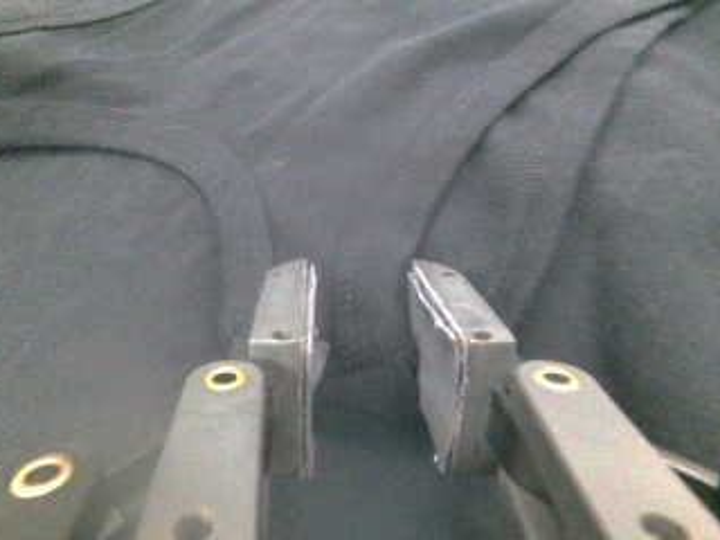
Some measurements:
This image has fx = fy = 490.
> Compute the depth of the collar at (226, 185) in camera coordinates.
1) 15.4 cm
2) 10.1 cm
1
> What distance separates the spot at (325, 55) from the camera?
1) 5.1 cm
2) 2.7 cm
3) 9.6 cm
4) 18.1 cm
4
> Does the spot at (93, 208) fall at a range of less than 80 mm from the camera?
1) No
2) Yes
1
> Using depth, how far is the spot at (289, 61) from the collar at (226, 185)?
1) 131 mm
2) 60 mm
2
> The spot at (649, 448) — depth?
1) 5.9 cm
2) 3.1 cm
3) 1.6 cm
1
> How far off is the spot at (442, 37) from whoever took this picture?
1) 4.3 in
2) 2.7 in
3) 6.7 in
3
